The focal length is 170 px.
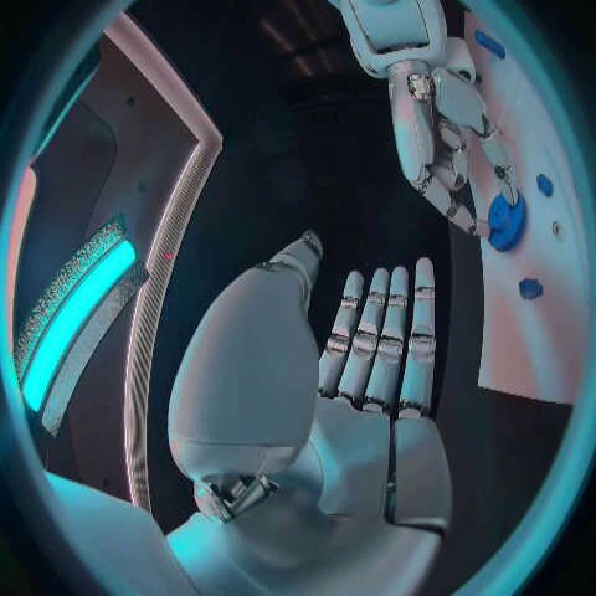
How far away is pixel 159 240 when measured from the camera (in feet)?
3.365

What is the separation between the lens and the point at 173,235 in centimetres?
109.8

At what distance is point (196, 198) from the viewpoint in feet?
3.994

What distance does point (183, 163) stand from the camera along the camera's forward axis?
1121mm

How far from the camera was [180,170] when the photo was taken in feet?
3.648

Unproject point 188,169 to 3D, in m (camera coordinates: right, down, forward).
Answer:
(-1.024, -0.938, 1.151)

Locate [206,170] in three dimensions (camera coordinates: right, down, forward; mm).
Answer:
(-887, -964, 1265)

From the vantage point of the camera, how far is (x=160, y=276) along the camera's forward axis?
1033mm

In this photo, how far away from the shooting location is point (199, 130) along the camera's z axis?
1147 mm

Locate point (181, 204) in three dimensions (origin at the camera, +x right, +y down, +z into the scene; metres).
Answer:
(-1.015, -0.644, 1.137)

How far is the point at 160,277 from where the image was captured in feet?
3.396

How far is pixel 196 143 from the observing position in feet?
3.877
